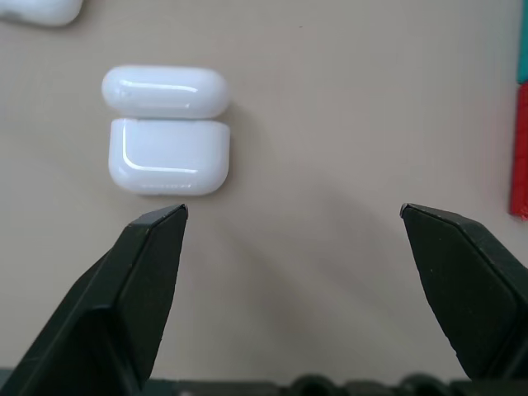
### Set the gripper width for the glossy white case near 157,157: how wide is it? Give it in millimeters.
30 millimeters

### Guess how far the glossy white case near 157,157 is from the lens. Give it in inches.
5.0 inches

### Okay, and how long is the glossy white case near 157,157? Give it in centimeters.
4.6 centimeters

